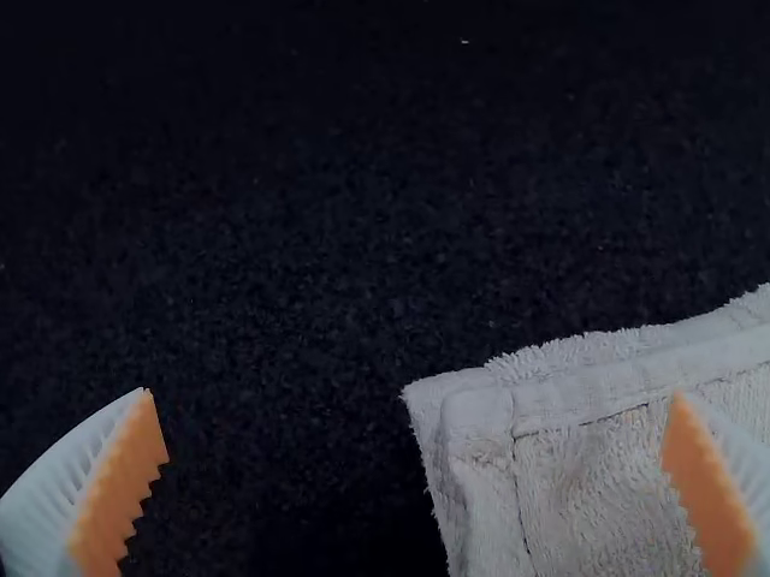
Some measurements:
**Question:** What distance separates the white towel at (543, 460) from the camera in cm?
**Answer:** about 14.0 cm

